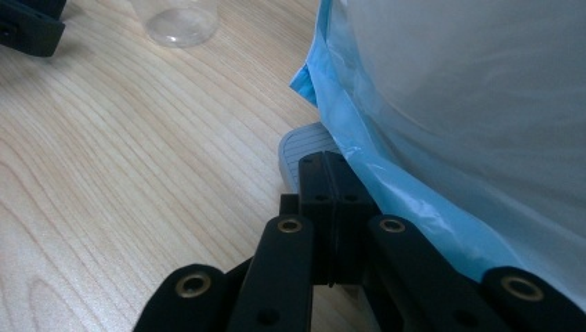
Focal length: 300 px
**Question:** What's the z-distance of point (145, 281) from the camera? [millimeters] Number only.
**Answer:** 117

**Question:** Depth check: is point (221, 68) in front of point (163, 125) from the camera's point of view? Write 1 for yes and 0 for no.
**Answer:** 0

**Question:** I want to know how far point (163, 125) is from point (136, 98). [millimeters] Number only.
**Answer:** 27

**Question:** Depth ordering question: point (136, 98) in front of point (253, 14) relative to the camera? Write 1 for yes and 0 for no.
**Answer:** 1

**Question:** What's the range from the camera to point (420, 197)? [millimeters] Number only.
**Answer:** 72

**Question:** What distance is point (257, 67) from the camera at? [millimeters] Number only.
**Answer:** 189

